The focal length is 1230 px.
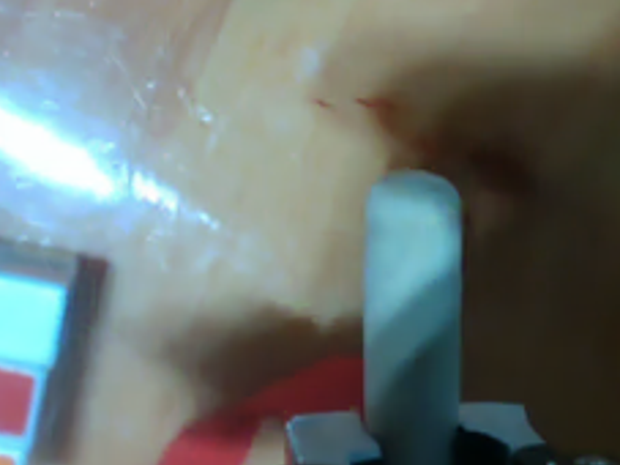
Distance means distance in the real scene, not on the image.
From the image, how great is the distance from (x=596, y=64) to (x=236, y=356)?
0.122 metres

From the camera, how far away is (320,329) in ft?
1.084

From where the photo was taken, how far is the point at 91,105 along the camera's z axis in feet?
1.053

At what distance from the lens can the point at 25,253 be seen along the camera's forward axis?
302 mm

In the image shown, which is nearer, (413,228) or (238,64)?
(413,228)

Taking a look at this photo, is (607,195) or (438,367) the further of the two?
(607,195)

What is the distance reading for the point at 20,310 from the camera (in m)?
0.268

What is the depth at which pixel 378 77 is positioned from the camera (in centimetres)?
32.7

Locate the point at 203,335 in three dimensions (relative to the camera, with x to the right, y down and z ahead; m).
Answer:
(-0.028, 0.027, 0.328)

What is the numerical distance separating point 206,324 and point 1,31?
9.4 cm

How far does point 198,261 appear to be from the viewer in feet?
1.071

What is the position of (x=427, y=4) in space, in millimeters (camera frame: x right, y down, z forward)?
(31, -60, 327)

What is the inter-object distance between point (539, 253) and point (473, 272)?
1.8cm

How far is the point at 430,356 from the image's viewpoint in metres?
0.166

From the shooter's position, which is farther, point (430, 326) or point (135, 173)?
point (135, 173)

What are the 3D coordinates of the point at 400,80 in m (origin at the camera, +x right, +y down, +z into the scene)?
(0.024, -0.040, 0.328)

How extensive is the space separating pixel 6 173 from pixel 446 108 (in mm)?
117

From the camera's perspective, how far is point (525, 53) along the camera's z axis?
0.330 meters

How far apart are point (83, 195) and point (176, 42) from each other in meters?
0.047

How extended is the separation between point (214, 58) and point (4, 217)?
2.74 inches

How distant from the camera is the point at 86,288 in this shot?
0.324m
